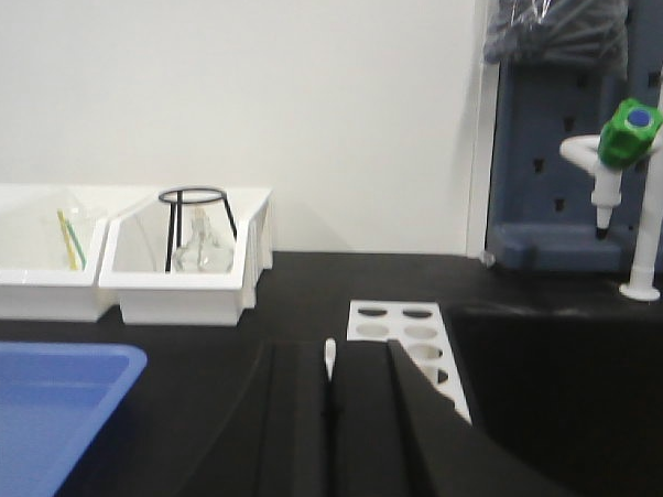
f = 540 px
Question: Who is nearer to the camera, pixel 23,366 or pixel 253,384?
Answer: pixel 253,384

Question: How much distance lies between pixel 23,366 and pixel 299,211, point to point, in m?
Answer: approximately 0.450 meters

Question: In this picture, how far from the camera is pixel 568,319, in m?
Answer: approximately 0.635 meters

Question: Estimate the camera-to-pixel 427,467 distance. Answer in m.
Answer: approximately 0.073 meters

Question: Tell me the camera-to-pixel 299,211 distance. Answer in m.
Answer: approximately 0.846 meters

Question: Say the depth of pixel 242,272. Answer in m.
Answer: approximately 0.578 meters

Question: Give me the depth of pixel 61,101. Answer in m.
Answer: approximately 0.817 meters

